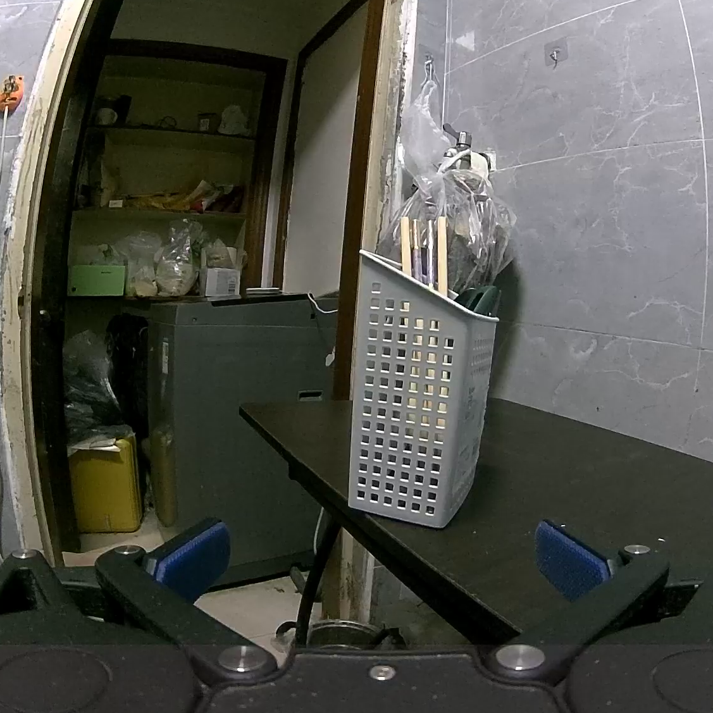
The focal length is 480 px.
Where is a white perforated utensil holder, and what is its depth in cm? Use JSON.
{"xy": [424, 352], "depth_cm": 29.1}
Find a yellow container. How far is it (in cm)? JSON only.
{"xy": [104, 475], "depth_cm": 146.3}
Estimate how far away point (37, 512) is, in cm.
69.8
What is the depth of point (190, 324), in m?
1.13
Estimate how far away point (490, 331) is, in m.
0.35
